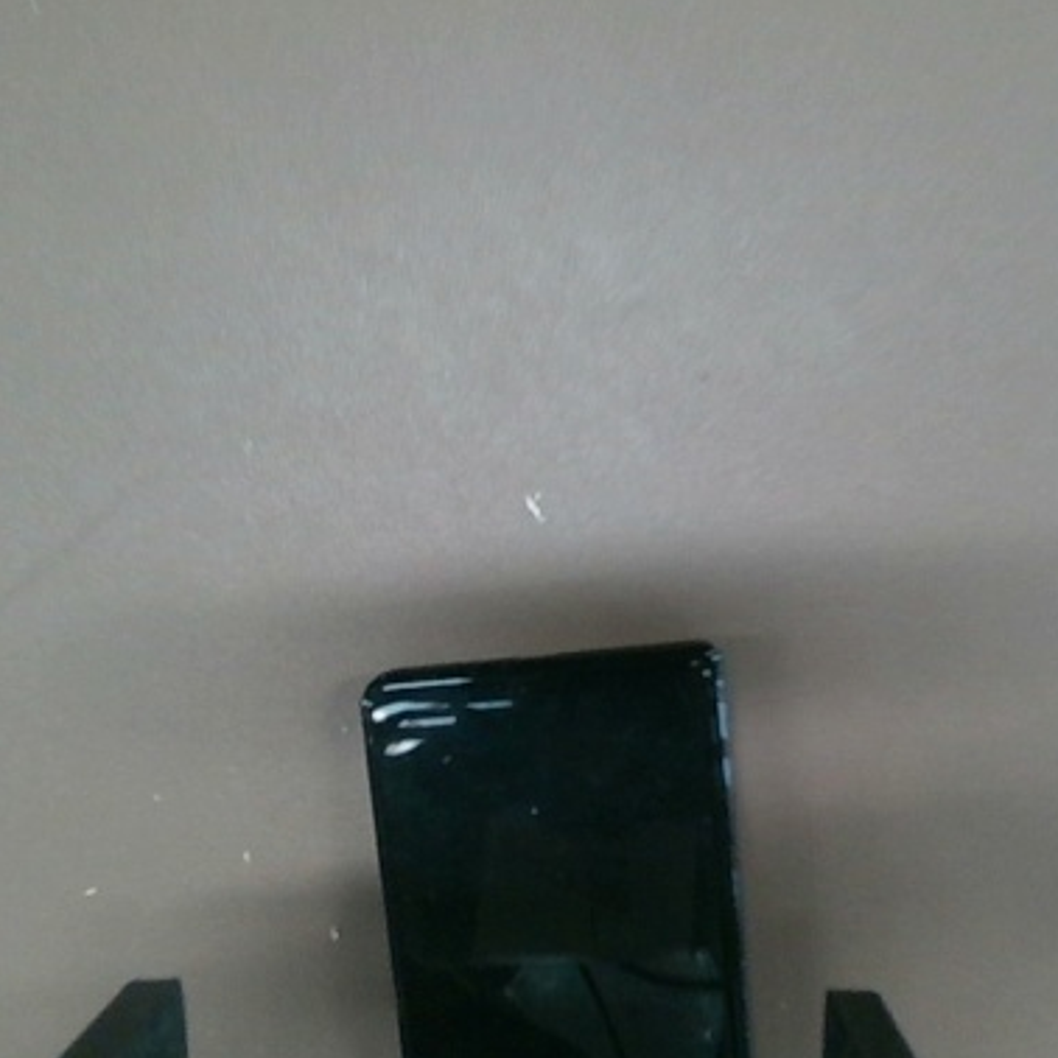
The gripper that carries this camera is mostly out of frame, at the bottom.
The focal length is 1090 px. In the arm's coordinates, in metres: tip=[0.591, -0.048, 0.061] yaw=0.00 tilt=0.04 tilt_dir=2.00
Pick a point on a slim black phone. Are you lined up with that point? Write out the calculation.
Slim black phone: pixel (566, 967)
Spot straight below the gripper: (533, 901)
Offset right in the image: about 0.007 m
Offset up in the image: about -0.014 m
Image right, in the arm's axes = (cos(yaw), sin(yaw)) = (cos(0.00), sin(0.00)) = (1.000, 0.000)
Image up, in the arm's axes = (-sin(yaw), cos(yaw)) = (0.000, 1.000)
Move = offset right * image right + offset up * image up = 0.007 * (1.000, 0.000) + (-0.014) * (0.000, 1.000) = (0.007, -0.014) m
Goal = tip + move = (0.591, -0.048) + (0.007, -0.014) = (0.598, -0.062) m
Length of the move = sqrt(0.007^2 + (-0.014)^2) = 0.016 m
Lined up (within 0.02 m)? 0.016 < 0.02, so yes
